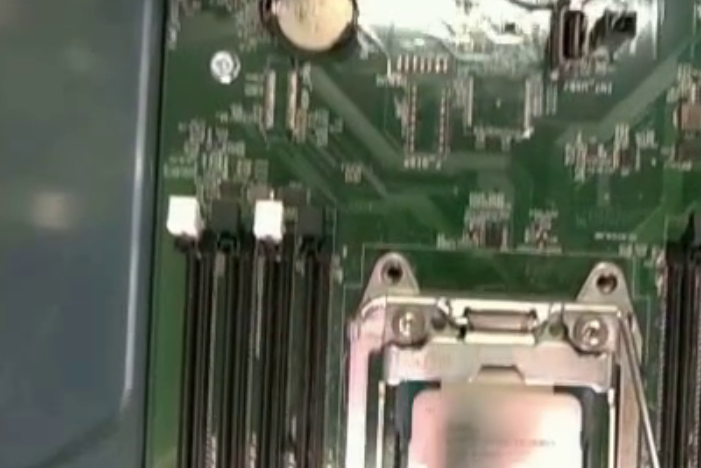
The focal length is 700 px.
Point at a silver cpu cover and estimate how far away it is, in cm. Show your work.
Position in the image: (507, 388)
Endpoints: (349, 416), (638, 426)
Apparent size = sqrt((638 - 349)**2 + (426 - 416)**2) = 289 px
Actual size ~ 7.5 cm
Depth = focal length * actual size / apparent size = 700 * 7.5 / 289 = 18.2 cm
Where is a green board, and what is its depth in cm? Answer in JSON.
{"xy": [465, 151], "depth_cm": 18.3}
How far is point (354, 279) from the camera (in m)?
0.182
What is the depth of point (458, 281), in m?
0.182
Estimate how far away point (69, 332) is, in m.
0.144
